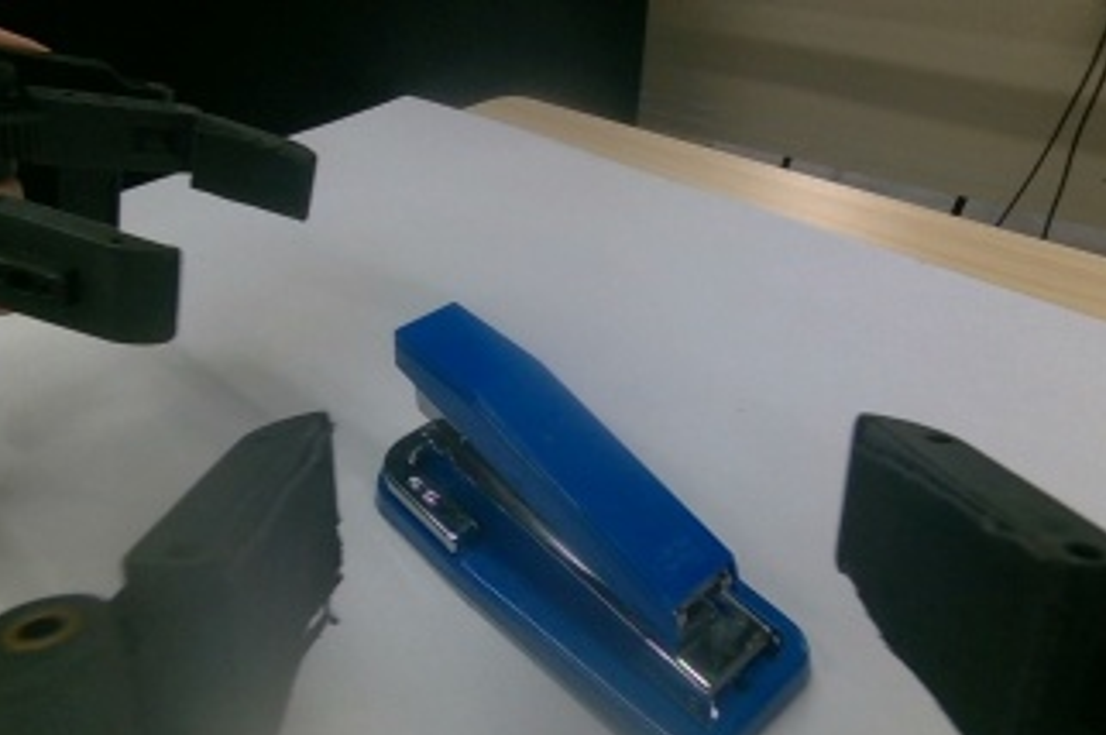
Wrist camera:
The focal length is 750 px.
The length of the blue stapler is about 4.9 inches.
